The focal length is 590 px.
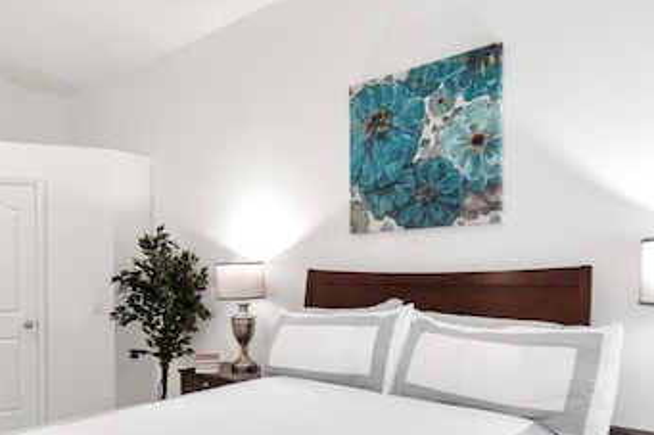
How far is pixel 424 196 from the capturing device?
3168 millimetres

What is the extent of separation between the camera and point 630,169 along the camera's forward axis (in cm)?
258

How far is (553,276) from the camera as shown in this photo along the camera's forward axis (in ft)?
8.62

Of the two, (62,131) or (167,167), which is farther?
(62,131)

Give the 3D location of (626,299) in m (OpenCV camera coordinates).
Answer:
(1.24, 0.35, 2.53)

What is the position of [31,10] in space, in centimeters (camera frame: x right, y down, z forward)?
(-224, -156, 446)

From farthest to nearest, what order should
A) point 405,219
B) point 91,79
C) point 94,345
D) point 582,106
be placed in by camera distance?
point 91,79, point 94,345, point 405,219, point 582,106

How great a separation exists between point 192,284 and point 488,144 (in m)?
2.33

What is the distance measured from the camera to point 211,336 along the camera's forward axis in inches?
171

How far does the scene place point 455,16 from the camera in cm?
314

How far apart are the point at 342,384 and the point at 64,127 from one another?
4617 millimetres

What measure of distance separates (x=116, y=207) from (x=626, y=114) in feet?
12.1

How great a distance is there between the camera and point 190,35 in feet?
14.9

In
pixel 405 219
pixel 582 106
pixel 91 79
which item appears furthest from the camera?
pixel 91 79

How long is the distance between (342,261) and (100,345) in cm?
232

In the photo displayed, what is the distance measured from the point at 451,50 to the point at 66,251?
3.24 meters

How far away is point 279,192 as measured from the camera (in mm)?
3910

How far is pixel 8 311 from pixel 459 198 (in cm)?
348

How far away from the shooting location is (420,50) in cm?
326

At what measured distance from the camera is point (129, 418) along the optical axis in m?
1.98

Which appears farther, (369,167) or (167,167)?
(167,167)

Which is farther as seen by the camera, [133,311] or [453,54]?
[133,311]

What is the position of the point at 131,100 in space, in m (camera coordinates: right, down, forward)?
(-1.72, -1.01, 5.16)
